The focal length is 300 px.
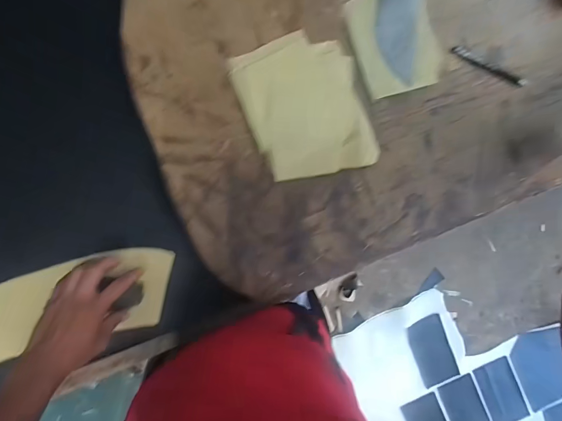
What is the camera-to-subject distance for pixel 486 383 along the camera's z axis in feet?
4.691

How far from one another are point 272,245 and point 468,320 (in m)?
1.360

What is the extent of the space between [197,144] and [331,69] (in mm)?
243

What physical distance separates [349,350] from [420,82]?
1.233 metres

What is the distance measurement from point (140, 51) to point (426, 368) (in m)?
1.645

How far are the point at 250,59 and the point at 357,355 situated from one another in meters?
1.343

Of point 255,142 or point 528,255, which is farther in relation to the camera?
point 528,255

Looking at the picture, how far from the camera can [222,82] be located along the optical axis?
473 millimetres

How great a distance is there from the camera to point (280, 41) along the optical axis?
472 mm

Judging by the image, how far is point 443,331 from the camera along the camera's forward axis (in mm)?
1398

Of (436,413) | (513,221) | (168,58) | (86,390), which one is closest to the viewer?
(168,58)

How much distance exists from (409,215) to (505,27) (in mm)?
356

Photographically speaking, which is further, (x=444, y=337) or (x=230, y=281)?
(x=444, y=337)

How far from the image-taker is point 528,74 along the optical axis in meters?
0.490

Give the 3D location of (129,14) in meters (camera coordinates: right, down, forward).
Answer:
(-0.225, -0.291, 0.449)

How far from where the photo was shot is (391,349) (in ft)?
4.652

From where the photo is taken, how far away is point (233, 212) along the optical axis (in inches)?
19.14

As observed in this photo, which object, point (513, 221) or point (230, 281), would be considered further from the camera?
point (513, 221)

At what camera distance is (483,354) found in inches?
55.86

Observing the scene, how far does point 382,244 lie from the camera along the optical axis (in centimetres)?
50.9

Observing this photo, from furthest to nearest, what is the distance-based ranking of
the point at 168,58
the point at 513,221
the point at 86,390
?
the point at 513,221 > the point at 86,390 > the point at 168,58

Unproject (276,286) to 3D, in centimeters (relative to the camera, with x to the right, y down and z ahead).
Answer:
(-0.7, 12.4, 49.7)

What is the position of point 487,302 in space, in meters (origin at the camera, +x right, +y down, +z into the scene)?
(0.959, 0.429, 1.407)
